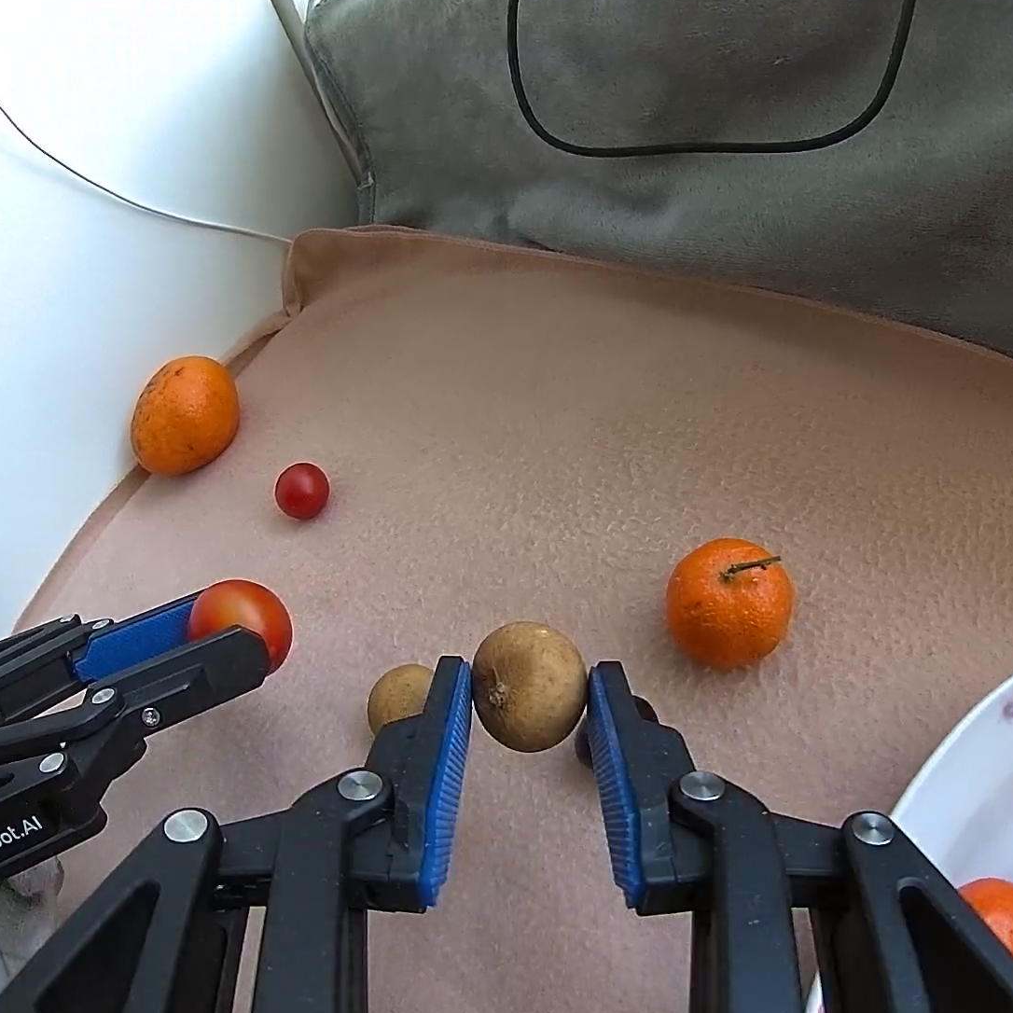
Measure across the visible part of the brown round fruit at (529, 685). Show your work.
True size ≈ 2.8 cm
Edges: (527, 622), (533, 753)
Apparent size = √((533 - 527)² + (753 - 622)²) = 131 px
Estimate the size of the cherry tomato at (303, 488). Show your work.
True size ≈ 2.5 cm
Edges: (289, 517), (315, 465)
Apparent size = √((315 - 289)² + (517 - 465)²) = 58 px
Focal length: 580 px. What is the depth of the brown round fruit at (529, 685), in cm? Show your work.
Distance from the camera = focal length · true size / apparent size = 580 · 2.8 / 131 = 12.4 cm
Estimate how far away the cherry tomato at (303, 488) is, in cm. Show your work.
Distance from the camera = focal length · true size / apparent size = 580 · 2.5 / 58 = 25.0 cm
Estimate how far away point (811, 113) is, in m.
0.150
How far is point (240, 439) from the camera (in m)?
0.297
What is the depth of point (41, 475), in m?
0.257
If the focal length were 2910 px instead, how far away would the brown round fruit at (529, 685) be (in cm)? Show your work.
Distance from the camera = focal length · true size / apparent size = 2910 · 2.8 / 131 = 62.2 cm
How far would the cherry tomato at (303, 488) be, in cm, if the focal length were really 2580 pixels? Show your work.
Distance from the camera = focal length · true size / apparent size = 2580 · 2.5 / 58 = 111.2 cm
